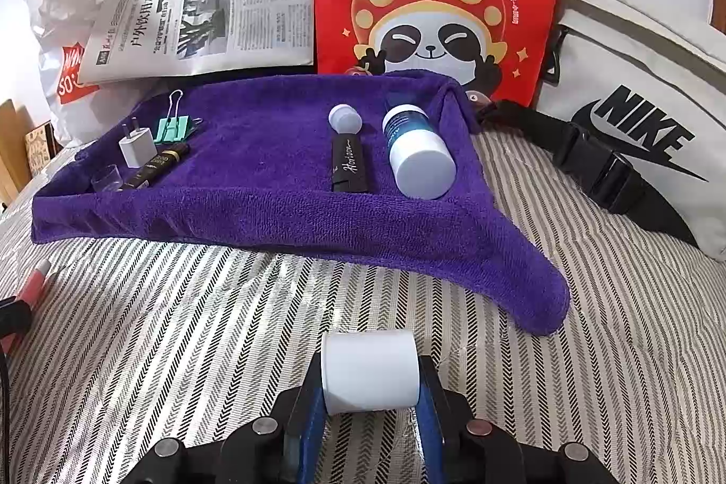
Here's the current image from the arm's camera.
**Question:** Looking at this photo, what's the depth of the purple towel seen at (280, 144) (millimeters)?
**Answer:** Roughly 237 mm.

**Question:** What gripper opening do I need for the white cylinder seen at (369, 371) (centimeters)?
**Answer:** Roughly 3.1 cm.

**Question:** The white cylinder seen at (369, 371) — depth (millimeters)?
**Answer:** Roughly 101 mm.

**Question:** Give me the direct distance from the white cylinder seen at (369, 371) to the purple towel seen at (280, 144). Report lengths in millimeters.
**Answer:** Roughly 206 mm.

